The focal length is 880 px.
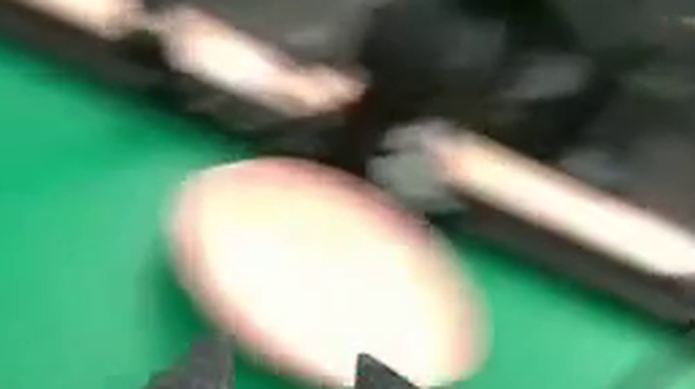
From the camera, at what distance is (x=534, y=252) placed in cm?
71.8

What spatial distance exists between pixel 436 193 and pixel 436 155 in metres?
0.031

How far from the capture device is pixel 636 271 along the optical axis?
78.5 centimetres

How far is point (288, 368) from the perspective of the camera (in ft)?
1.536

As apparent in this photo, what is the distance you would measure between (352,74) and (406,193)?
0.338 feet

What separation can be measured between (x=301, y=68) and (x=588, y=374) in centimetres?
33.5

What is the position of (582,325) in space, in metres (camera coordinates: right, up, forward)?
(0.172, -0.099, 0.693)

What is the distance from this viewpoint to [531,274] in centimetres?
71.5

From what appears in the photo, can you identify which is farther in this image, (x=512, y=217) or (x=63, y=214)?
(x=512, y=217)

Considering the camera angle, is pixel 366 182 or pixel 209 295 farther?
pixel 366 182

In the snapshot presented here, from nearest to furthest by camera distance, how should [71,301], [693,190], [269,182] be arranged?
1. [71,301]
2. [269,182]
3. [693,190]

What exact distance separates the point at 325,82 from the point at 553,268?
22.9cm

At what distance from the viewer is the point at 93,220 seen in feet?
1.641

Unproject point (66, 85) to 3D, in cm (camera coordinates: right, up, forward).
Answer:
(-19.9, 7.8, 59.8)

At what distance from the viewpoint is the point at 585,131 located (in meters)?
3.015

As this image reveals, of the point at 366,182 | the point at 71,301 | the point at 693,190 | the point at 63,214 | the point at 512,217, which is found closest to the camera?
the point at 71,301

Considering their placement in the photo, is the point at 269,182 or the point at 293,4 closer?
the point at 269,182

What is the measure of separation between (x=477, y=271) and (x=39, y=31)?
369mm

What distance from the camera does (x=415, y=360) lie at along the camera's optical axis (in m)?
0.525

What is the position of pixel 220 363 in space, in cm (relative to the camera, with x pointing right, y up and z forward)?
(-1.4, -1.9, 9.7)

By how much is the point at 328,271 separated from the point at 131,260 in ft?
0.442

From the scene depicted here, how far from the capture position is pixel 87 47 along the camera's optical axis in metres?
0.625

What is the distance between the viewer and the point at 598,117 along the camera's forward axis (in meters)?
2.985
